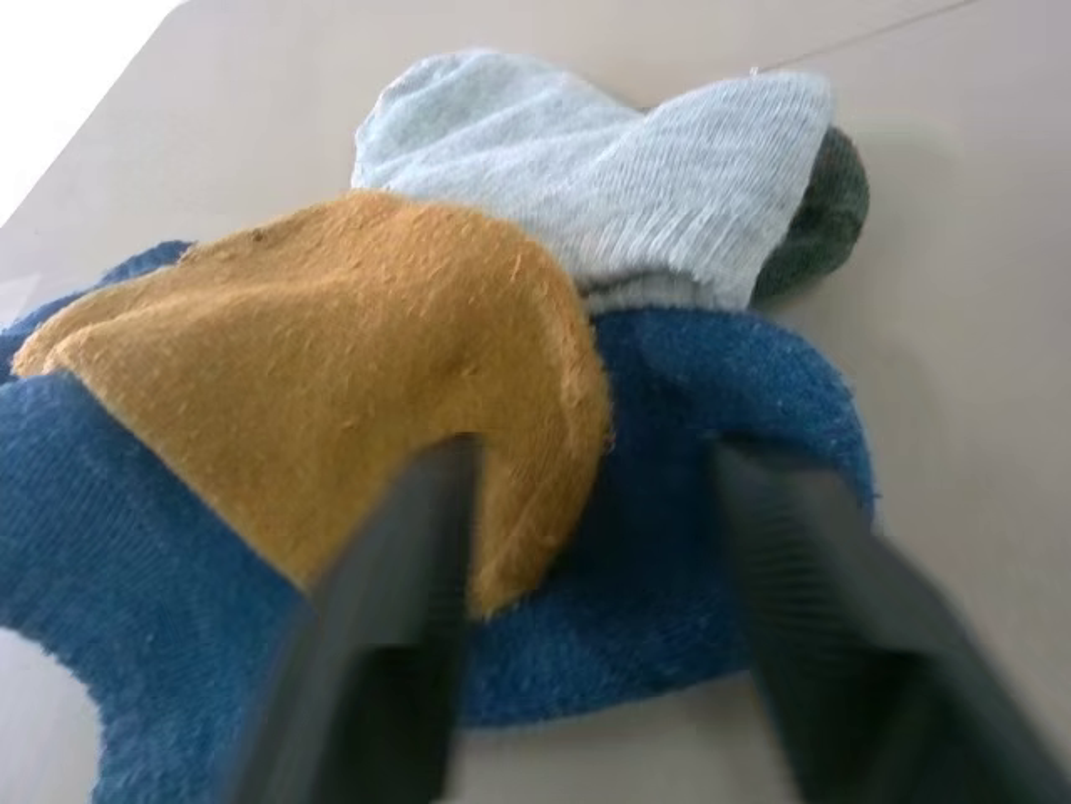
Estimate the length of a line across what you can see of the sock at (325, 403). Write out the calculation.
Actual size ≈ 7.2 cm
Edges: (232, 527), (472, 211)
Size in the image = sqrt((472 - 232)^2 + (527 - 211)^2) = 397 px
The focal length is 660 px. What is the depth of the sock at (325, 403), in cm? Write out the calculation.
Distance = focal length * actual size / size in the image = 660 * 7.2 / 397 = 12.0 cm
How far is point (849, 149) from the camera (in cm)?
13.3
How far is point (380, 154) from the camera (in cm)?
20.5
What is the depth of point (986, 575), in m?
0.093
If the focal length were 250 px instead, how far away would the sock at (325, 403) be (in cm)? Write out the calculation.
Distance = focal length * actual size / size in the image = 250 * 7.2 / 397 = 4.5 cm
